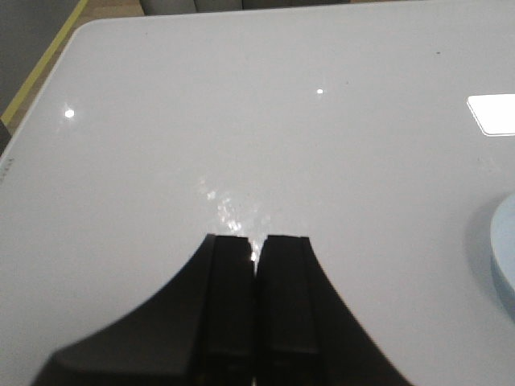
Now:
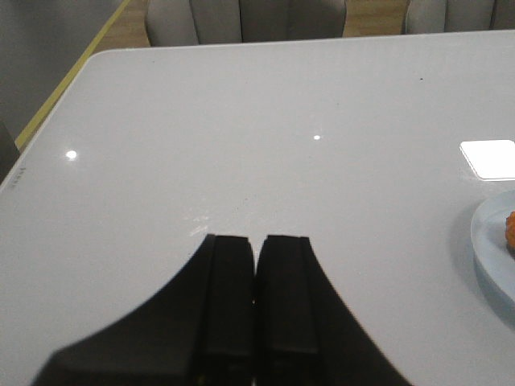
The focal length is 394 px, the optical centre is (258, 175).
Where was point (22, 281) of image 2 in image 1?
[19, 283]
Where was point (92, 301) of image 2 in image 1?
[91, 306]
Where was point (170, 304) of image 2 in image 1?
on the gripper
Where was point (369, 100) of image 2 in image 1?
[380, 77]
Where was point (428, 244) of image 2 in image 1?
[441, 242]
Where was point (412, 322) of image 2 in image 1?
[424, 329]
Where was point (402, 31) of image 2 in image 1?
out of view
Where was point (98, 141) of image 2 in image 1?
[92, 125]
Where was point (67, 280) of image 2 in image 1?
[66, 282]
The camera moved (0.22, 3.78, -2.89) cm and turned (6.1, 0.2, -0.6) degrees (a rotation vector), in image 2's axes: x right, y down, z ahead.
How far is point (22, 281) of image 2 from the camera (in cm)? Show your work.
Match in image 1: (19, 283)
Lens distortion: small
With the camera's turn undone = (19, 283) rotated by (-6.1, -0.2, 0.6) degrees = (7, 327)
Parallax in y = 327 - 281 = 46 px
Pixels from centre = 327 - 175 = 152 px
Depth = (focal length * move down - pixels from centre * move ahead) / parallax = (394 * 3.78 - 152 * (-2.89)) / 46 = (1489.32 - (-439.28)) / 46 = 1928.6 / 46 = 41.9 cm
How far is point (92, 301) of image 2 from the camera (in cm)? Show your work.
Match in image 1: (91, 306)
Lens distortion: small
With the camera's turn undone = (91, 306) rotated by (-6.1, -0.2, 0.6) degrees = (81, 353)
Parallax in y = 353 - 301 = 52 px
Pixels from centre = 353 - 175 = 178 px
Depth = (focal length * move down - pixels from centre * move ahead) / parallax = (394 * 3.78 - 178 * (-2.89)) / 52 = (1489.32 - (-514.42)) / 52 = 2003.74 / 52 = 38.5 cm
